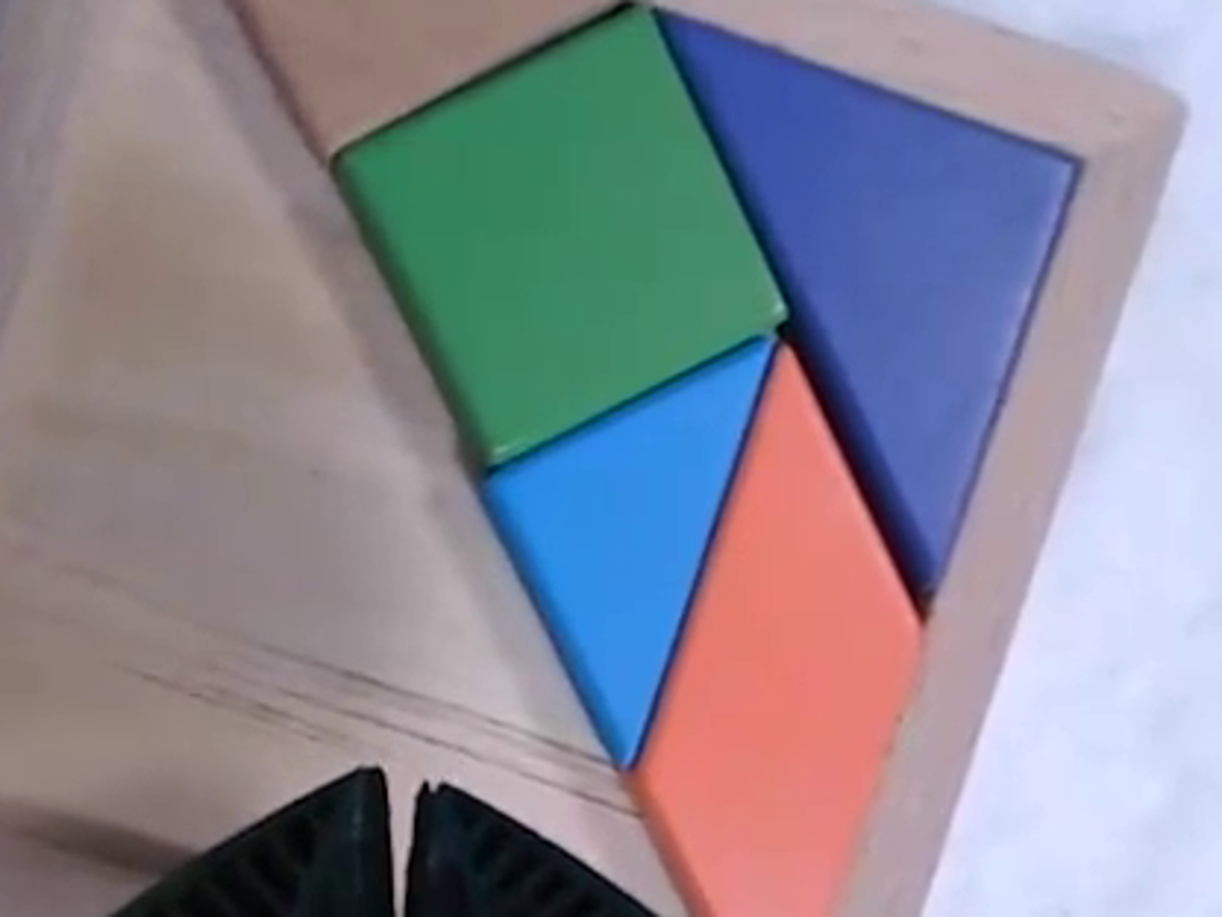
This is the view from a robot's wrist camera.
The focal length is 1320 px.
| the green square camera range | 13.3 centimetres |
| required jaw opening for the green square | 3.5 centimetres |
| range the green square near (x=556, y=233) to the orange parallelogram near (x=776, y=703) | 5.3 centimetres |
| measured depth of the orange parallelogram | 13.8 centimetres |
